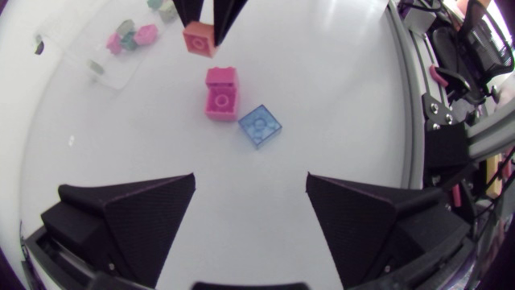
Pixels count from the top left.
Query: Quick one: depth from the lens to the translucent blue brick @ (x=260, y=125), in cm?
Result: approximately 17.6 cm
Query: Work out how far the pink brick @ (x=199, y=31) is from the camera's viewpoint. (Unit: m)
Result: approximately 0.153 m
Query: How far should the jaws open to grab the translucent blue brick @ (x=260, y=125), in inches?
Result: approximately 1.2 in
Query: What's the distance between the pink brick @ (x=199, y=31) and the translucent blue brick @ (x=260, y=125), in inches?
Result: approximately 4.4 in
